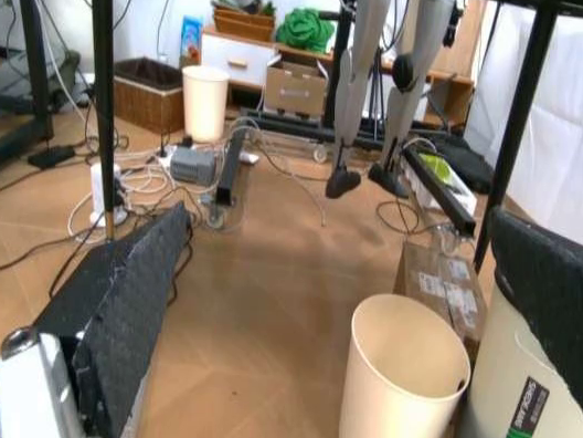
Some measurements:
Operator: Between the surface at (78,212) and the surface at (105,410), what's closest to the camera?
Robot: The surface at (105,410).
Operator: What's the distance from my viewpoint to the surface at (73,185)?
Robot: Approx. 4.7 feet.
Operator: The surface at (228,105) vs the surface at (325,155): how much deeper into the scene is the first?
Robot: Approx. 1.5 feet.
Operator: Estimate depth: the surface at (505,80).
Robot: Approx. 6.7 feet.
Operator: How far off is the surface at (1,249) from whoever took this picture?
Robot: Approx. 3.6 feet.
